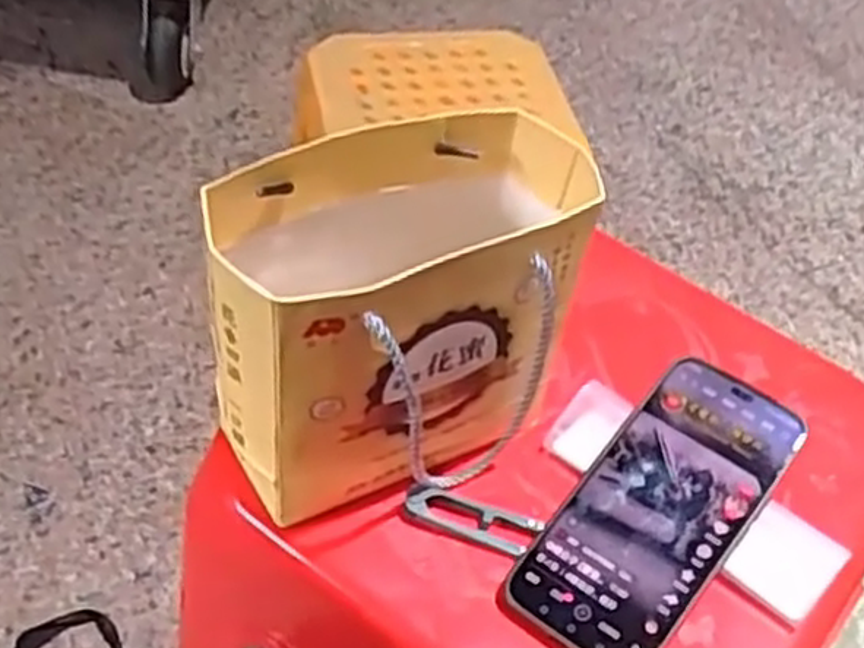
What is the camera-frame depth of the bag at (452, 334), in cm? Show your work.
Opposite edges: (376, 124), (376, 491)
Actual size across the view ≈ 17.0 cm
Size in pixels = 491 − 124 = 367 px
Focal length ≈ 1020 px
Depth = focal length × actual size / size in pixels = 1020 × 17.0 / 367 = 47.2 cm
